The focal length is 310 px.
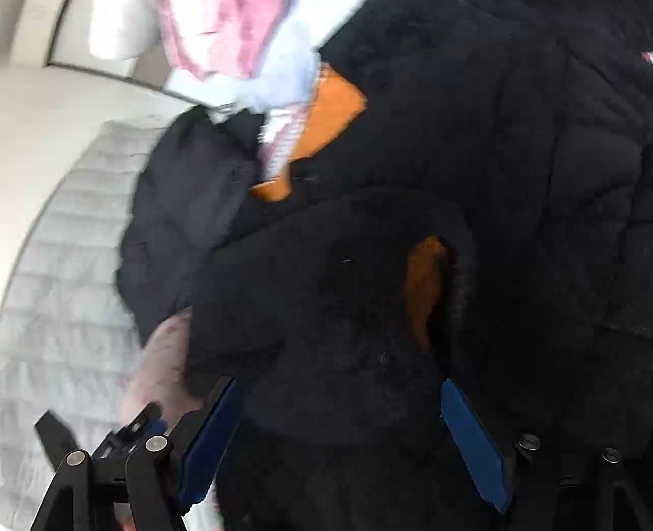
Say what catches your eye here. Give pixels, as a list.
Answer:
- light grey quilted garment (62, 295)
- white bedding (1, 143)
- black jacket (545, 143)

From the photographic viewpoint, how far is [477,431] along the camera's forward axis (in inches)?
2.97

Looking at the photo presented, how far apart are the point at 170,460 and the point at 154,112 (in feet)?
5.745

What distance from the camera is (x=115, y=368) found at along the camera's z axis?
62.9 cm

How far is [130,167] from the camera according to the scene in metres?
1.033

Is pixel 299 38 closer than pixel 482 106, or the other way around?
pixel 482 106

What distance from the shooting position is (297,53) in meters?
0.265

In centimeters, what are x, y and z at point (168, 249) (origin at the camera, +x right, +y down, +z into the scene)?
(-29.4, -3.5, 52.9)

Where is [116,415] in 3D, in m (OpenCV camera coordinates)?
(-0.516, 0.346, 0.564)

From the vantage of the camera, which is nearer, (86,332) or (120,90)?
(86,332)

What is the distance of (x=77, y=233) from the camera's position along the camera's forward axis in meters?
0.776

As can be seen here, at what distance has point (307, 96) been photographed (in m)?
0.319

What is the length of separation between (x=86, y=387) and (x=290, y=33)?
0.825 meters

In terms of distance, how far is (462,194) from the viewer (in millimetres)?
154

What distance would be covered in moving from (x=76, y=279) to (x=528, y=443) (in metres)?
1.009

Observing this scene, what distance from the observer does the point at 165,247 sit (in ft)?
1.732

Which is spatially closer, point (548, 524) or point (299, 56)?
point (548, 524)

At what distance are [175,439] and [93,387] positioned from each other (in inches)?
30.52
